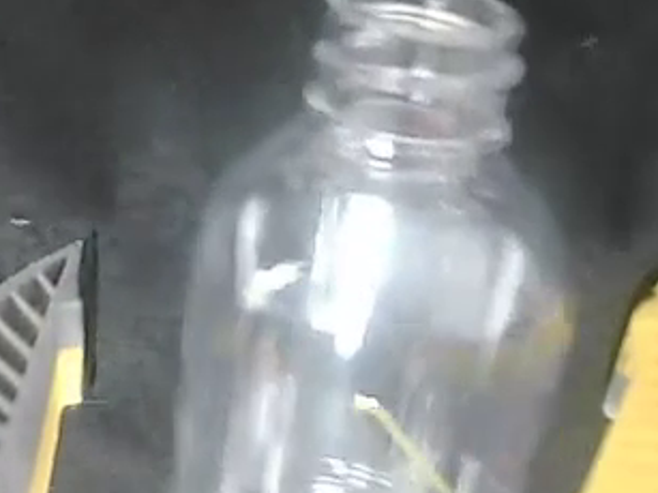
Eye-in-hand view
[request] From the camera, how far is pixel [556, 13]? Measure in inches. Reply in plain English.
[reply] Approximately 4.7 inches.
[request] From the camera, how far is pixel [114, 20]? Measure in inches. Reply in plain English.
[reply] Approximately 4.6 inches.
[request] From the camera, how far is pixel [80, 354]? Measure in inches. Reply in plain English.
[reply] Approximately 4.5 inches.
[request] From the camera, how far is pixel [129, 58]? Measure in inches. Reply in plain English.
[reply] Approximately 4.7 inches.
